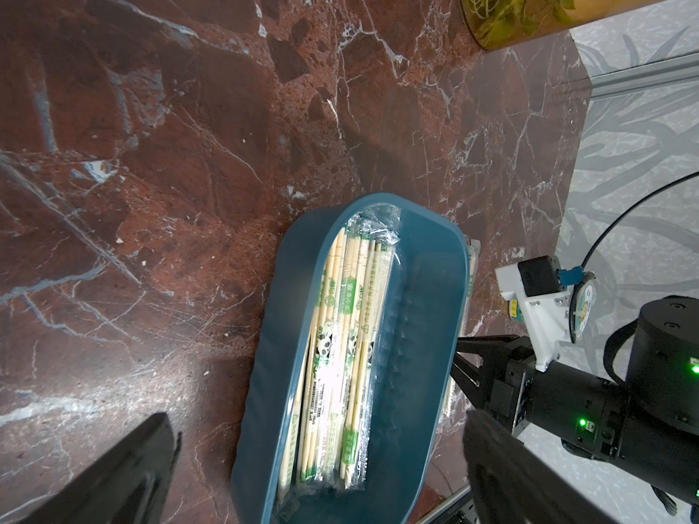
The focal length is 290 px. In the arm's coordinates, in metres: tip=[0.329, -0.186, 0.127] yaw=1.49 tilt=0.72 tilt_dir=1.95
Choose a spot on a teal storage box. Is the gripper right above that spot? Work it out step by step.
Teal storage box: at (430, 275)
Going straight down, the gripper lands at: (204, 320)
Error right in the image: about 0.186 m
Error up in the image: about 0.008 m
Image right, in the arm's axes = (cos(yaw), sin(yaw)) = (cos(1.49), sin(1.49)) = (0.081, 0.997)
Image up, in the arm's axes = (-sin(yaw), cos(yaw)) = (-0.997, 0.081)
Move = error right * image right + error up * image up = 0.186 * (0.081, 0.997) + 0.008 * (-0.997, 0.081) = (0.007, 0.186) m
New position = tip + move = (0.329, -0.186) + (0.007, 0.186) = (0.336, 0.000) m
Length of the move = sqrt(0.007^2 + 0.186^2) = 0.186 m
Lined up (within 0.02 m)? 0.186 >= 0.02, so no
